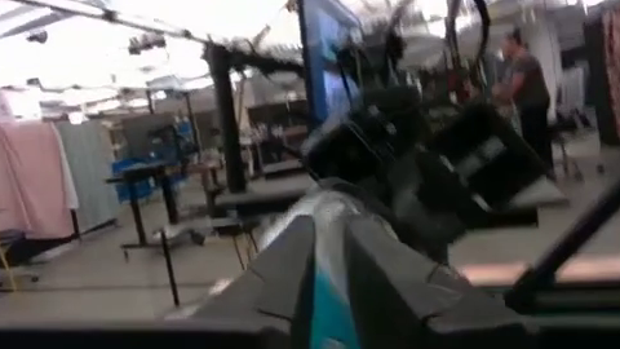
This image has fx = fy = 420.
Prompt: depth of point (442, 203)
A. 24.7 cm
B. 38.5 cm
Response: A.

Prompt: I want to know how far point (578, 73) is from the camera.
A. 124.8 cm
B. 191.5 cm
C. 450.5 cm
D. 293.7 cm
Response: C.

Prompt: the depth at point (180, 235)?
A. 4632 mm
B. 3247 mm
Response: A.

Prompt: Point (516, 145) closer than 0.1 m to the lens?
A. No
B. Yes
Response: A.

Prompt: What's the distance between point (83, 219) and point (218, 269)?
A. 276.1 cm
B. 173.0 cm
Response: A.

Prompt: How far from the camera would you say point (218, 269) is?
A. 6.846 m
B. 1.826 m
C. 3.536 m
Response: C.

